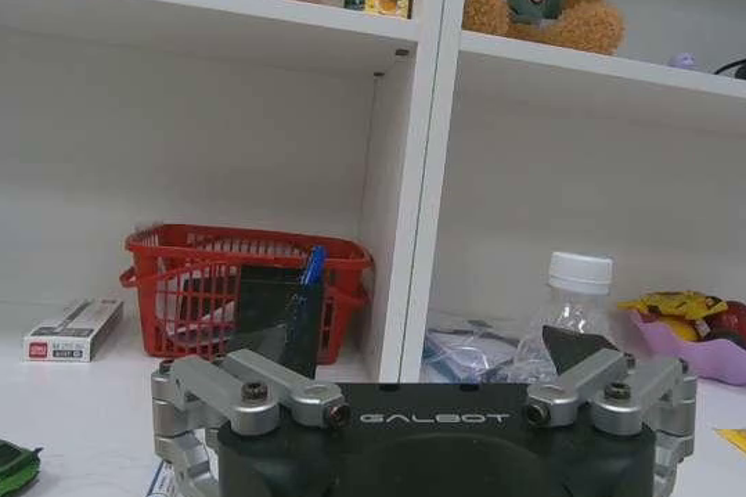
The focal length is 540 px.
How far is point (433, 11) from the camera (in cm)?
47.8
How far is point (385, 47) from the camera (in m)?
0.517
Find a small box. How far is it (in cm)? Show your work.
Position in the image: (74, 330)
Endpoints: (31, 330), (112, 330)
Size in the image = 112 - 31 = 81 px
True size ≈ 7.7 cm
Depth = focal length · true size / size in the image = 540 · 7.7 / 81 = 51.3 cm
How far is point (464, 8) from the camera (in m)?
0.514
